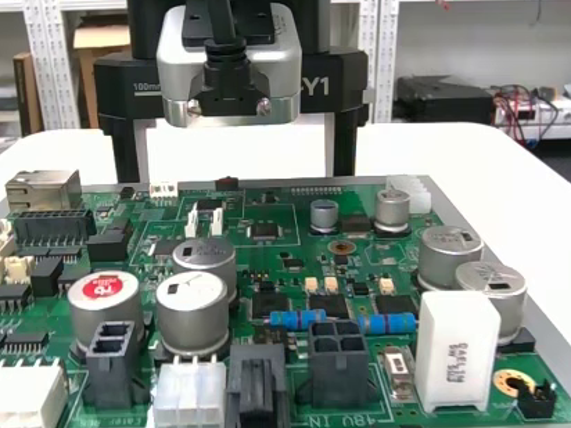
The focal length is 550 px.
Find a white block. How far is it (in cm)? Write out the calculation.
Location: (455, 346)
Edges: (451, 409), (461, 291)
Size in the image = √((461 − 451)² + (409 − 291)²) = 118 px
Real size ≈ 2.7 cm
Depth = focal length × real size ÷ size in the image = 550 × 2.7 ÷ 118 = 12.6 cm
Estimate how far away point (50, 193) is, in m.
0.216
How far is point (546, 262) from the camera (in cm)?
45.5
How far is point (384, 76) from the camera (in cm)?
229.7
